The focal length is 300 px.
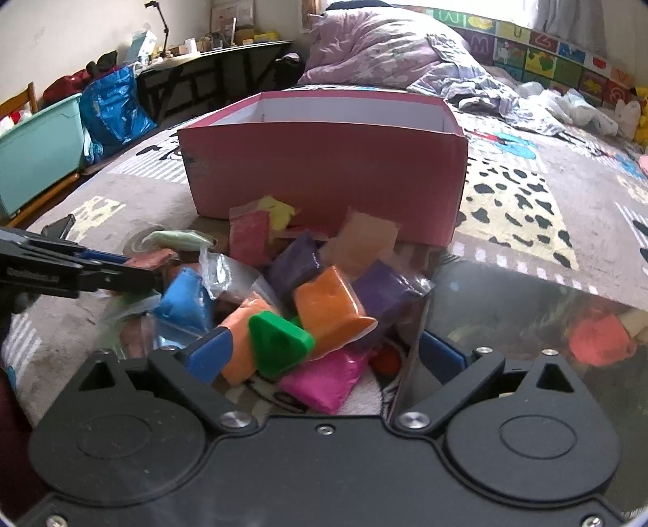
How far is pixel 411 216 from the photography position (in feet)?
0.834

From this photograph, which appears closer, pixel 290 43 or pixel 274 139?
pixel 274 139

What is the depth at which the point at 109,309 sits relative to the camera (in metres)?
0.223

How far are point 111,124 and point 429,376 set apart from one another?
52.30 inches

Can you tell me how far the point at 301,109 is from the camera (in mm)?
409

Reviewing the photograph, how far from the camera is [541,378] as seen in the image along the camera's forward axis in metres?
0.064

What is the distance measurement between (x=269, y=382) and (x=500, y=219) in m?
0.304

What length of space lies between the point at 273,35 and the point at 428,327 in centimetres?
199.7

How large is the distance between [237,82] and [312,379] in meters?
2.212

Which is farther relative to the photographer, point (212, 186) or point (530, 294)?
point (212, 186)

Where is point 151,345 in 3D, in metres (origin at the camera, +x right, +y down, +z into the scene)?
(-0.117, 0.056, 0.172)

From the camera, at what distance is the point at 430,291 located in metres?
0.196

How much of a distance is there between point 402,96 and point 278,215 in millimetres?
255

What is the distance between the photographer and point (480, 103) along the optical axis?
0.728 meters

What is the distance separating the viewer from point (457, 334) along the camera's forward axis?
0.170 meters

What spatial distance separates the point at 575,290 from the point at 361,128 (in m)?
0.221

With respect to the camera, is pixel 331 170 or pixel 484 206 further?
pixel 484 206

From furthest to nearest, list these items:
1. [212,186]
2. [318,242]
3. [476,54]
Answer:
[476,54] → [212,186] → [318,242]

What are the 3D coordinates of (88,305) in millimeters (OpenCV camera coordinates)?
(-234, 44, 227)

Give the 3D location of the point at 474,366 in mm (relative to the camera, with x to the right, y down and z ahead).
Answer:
(42, 30, 75)

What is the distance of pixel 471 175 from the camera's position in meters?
0.396

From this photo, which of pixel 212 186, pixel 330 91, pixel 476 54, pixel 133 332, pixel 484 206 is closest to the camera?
pixel 133 332

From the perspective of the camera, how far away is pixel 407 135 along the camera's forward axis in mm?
212
